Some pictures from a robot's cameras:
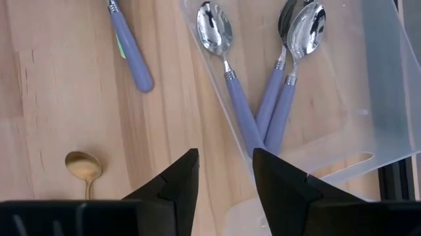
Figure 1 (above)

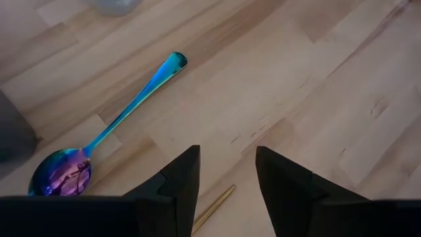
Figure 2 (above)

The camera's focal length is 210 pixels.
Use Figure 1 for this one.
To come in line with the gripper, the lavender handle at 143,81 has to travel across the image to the right.
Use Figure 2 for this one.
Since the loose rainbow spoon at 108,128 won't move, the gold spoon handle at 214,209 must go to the left in the image to meet it.
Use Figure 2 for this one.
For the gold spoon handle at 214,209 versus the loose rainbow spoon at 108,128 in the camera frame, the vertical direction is down.
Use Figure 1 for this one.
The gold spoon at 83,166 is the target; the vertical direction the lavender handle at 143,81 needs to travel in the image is down.
